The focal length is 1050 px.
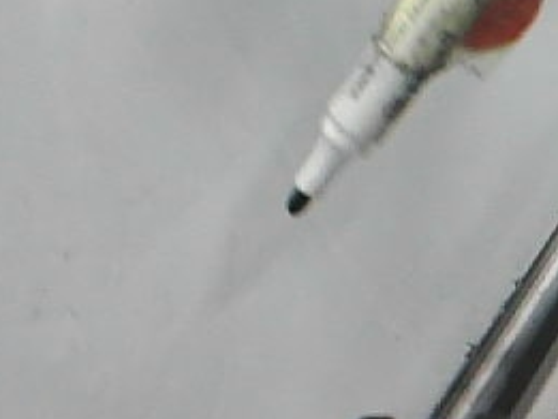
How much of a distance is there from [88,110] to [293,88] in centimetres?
6.4

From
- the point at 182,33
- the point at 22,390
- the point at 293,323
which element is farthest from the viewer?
the point at 293,323

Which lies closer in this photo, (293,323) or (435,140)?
(293,323)

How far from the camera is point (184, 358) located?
27.4 centimetres

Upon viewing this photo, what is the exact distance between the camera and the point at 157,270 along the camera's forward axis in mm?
267

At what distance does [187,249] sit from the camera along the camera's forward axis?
273mm

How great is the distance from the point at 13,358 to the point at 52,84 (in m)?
0.061

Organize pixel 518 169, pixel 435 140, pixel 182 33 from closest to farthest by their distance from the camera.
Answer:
pixel 182 33 < pixel 435 140 < pixel 518 169

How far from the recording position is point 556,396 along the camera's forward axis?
0.393m

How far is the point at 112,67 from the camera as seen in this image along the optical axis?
0.255 meters

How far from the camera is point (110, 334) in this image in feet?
0.850

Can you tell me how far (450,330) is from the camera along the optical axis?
1.140ft

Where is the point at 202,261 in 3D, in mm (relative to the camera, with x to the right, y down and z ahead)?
(-19, 13, 276)

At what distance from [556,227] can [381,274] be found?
9.8 centimetres

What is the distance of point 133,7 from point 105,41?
0.012m

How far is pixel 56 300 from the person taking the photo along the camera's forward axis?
0.818 feet

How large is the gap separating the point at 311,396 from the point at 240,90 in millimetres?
90

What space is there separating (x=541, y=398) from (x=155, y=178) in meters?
0.199

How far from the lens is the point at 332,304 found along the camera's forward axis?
309 mm

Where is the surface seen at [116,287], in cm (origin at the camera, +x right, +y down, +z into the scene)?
(-3.8, 1.8, 26.0)

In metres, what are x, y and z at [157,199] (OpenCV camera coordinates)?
(-0.029, -0.002, 0.266)

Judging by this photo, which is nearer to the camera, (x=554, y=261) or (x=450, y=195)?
(x=450, y=195)

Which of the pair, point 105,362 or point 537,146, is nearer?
point 105,362
